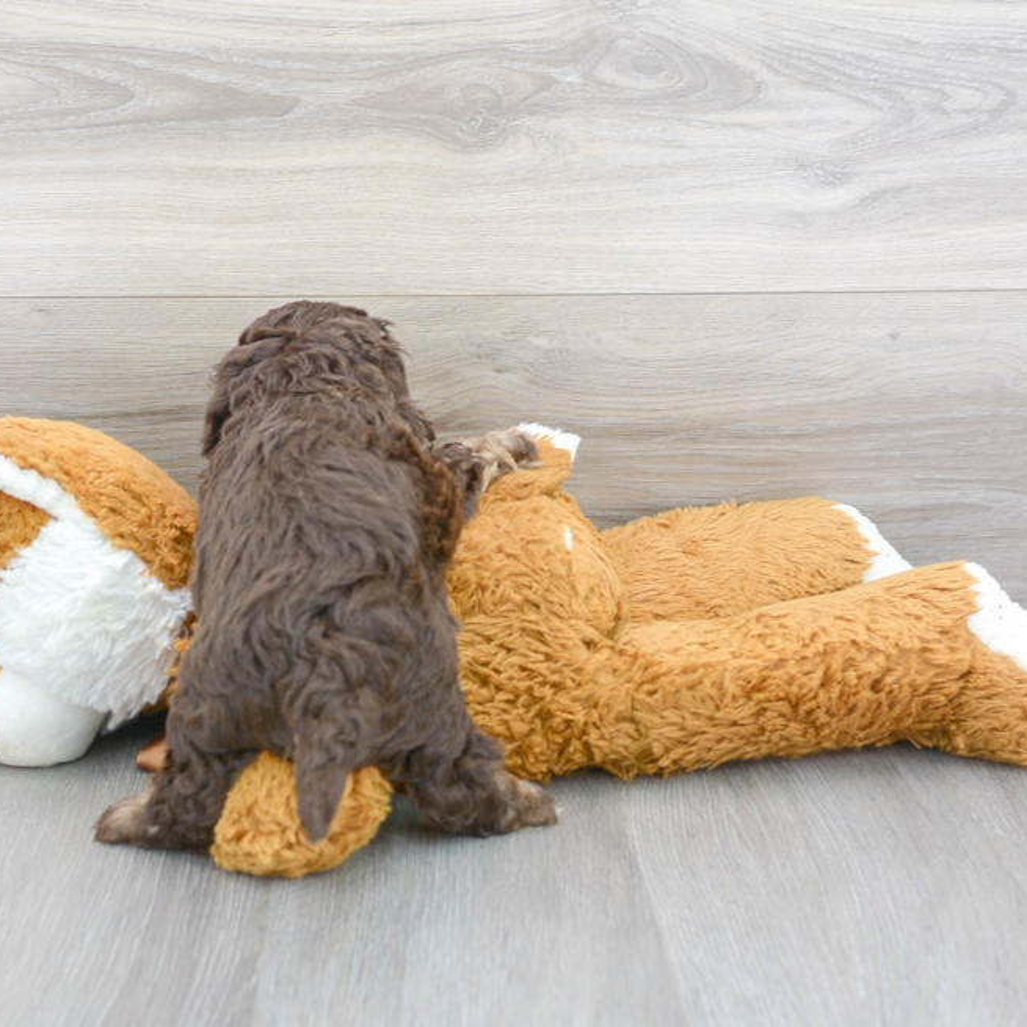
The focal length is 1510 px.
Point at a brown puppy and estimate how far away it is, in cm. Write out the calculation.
Location: (326, 590)
Opposite edges: (317, 839), (331, 303)
Span in pixels = sqrt((331 - 317)^2 + (839 - 303)^2) = 536 px
Real span ≈ 28.0 cm
Distance from the camera = focal length * real span / span in pixels = 1510 * 28.0 / 536 = 78.9 cm
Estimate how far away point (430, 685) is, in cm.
77.9
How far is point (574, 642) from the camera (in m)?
0.87
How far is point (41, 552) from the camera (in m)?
0.88
